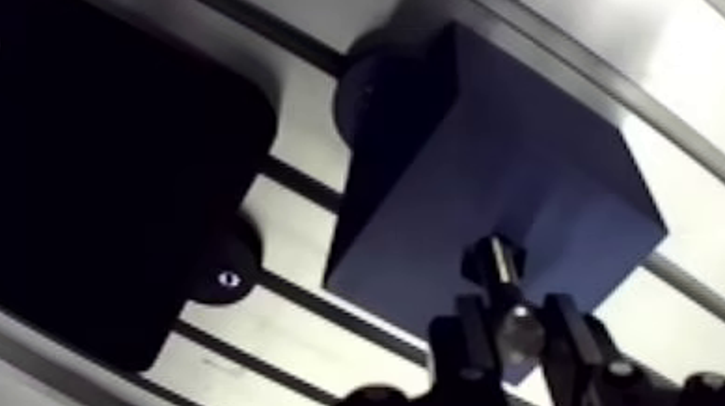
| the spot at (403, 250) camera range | 203 mm |
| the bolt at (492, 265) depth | 191 mm |
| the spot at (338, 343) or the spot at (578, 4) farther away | The spot at (338, 343) |
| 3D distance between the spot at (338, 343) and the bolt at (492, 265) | 144 mm |
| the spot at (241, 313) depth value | 317 mm |
